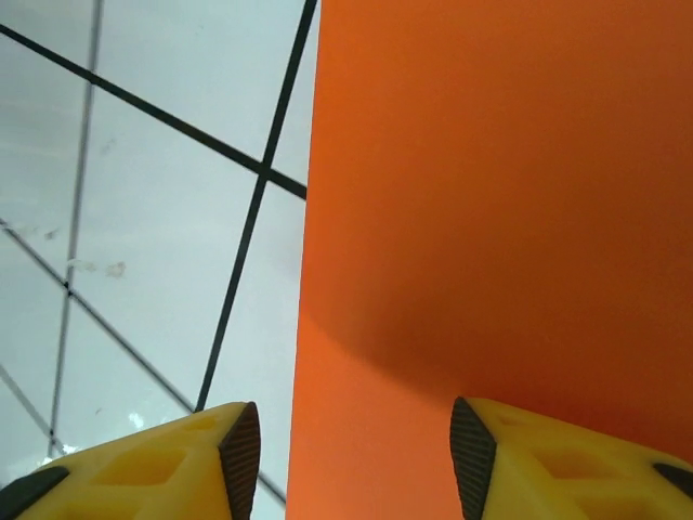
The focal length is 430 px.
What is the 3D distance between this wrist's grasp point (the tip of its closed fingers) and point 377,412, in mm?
26

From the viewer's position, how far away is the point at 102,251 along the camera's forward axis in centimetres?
18.6

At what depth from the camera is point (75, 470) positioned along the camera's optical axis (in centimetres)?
6.4

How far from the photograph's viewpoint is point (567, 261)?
0.288 feet

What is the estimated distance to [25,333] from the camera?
0.24 meters

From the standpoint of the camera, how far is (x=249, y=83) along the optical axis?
0.13 metres

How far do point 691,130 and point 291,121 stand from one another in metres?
0.09

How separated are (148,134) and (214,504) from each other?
13.3 cm

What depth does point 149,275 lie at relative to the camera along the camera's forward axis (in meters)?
0.17

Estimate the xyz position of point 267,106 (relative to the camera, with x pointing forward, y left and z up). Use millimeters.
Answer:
(125, 23, 46)

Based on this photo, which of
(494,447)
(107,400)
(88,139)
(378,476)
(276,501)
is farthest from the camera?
(107,400)

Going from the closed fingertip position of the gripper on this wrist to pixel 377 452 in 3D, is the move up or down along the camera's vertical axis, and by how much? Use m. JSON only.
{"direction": "down", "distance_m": 0.018}

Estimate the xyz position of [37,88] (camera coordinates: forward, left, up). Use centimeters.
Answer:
(19.4, 14.2, 8.1)

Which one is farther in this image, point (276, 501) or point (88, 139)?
point (88, 139)

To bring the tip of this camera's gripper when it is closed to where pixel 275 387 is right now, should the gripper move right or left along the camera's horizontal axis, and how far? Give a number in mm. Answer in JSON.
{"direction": "left", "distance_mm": 25}

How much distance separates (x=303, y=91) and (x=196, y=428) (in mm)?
89

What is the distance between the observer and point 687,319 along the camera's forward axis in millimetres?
79

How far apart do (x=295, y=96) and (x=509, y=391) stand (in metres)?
0.09

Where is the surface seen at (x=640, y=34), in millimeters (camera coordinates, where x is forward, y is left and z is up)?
(76, -53, 41)

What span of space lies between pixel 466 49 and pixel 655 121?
0.129 feet

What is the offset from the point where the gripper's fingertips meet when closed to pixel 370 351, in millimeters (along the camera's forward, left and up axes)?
(23, -5, 11)

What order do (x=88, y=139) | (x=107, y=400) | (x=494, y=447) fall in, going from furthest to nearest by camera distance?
(x=107, y=400) → (x=88, y=139) → (x=494, y=447)

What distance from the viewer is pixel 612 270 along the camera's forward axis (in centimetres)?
8.4

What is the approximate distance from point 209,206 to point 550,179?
10.5 centimetres

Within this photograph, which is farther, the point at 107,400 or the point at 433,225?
the point at 107,400

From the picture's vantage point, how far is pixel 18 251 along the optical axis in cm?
23.1
